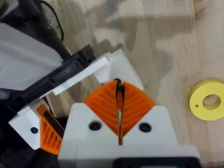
Question: Is it the holder @ (106,66) or pixel (213,76) that's farther from the camera? Reply in plain English.
Answer: Checking the holder @ (106,66) against pixel (213,76), the farther from the camera turns out to be pixel (213,76).

Question: Determine whether pixel (186,64) is located at a distance greater than 20 centimeters from the camera. Yes or no?
Answer: yes

Question: I'm trying to tell which is farther from the camera, pixel (56,99) or pixel (96,61). Reply in plain English.
Answer: Of pixel (56,99) and pixel (96,61), the camera is farther from pixel (56,99).

Question: Please tell me the depth of pixel (127,86) as seen from the camera. Roughly is fine. Reply in plain English.
Answer: The depth of pixel (127,86) is 18 centimeters.

Question: Pixel (138,97) or pixel (206,113), farther from camera? Reply in plain English.
Answer: Between pixel (138,97) and pixel (206,113), the greater distance from the camera belongs to pixel (206,113).

Question: Estimate the distance that separates the holder @ (106,66) and pixel (186,64). Roughly is fine. Reply in plain English.
Answer: The estimated distance from pixel (186,64) to the holder @ (106,66) is 23 centimeters.

Question: How far apart are pixel (138,97) and pixel (96,61) in real space, point to point? Roughly is fine. Reply in plain English.
Answer: The straight-line distance between pixel (138,97) and pixel (96,61) is 6 centimeters.

